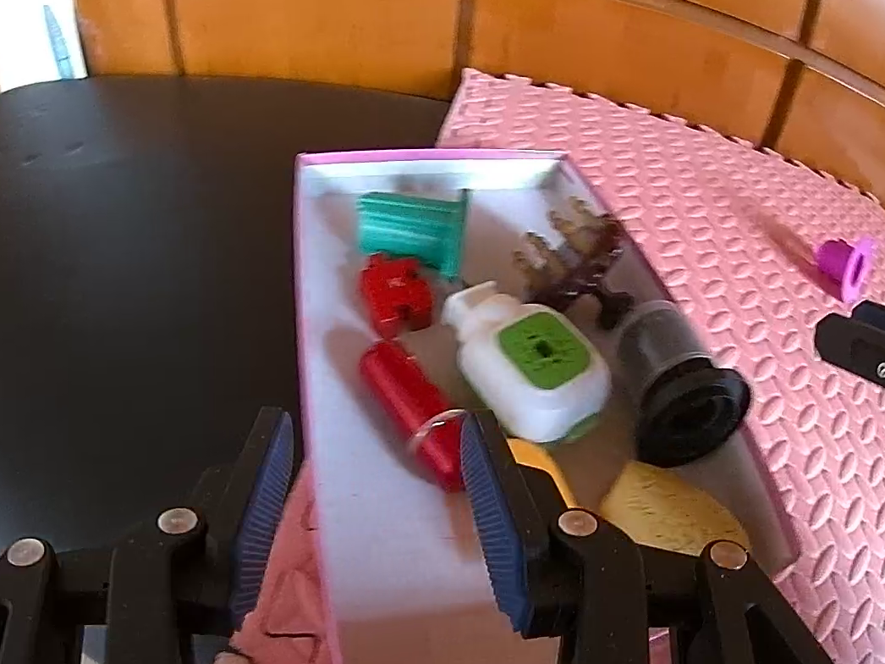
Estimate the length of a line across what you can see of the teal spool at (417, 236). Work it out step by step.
Physical size ≈ 5.7 cm
Endpoints: (357, 237), (465, 236)
Apparent size = √((465 - 357)² + (237 - 236)²) = 108 px
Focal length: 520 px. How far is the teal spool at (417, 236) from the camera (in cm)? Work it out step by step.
Distance from the camera = focal length × physical size / apparent size = 520 × 5.7 / 108 = 27.4 cm
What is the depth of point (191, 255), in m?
0.350
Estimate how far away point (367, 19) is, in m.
0.539
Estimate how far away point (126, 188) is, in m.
0.422
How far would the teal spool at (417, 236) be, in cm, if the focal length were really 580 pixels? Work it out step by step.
Distance from the camera = focal length × physical size / apparent size = 580 × 5.7 / 108 = 30.6 cm
